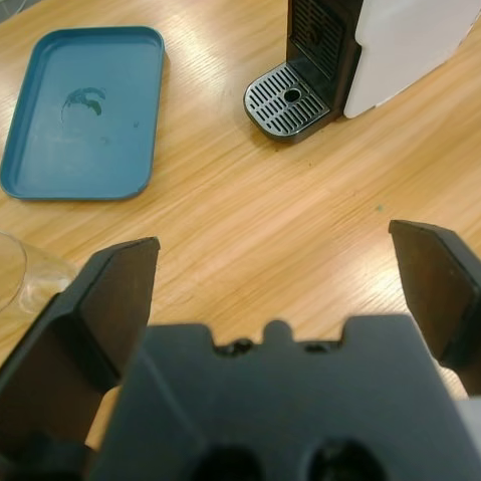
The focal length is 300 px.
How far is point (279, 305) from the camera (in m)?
0.306
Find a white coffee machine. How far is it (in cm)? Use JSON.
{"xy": [356, 51], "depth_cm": 26.5}
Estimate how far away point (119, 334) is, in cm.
8.7
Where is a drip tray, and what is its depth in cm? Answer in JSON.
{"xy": [282, 104], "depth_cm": 33.4}
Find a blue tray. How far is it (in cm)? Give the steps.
Location: (83, 122)
Edges: (16, 106), (157, 119)
Size in the image = sqrt((157 - 16)**2 + (119 - 106)**2) = 142 px
True size ~ 17.3 cm
Depth = focal length * true size / size in the image = 300 * 17.3 / 142 = 36.5 cm
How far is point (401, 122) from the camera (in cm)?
35.7
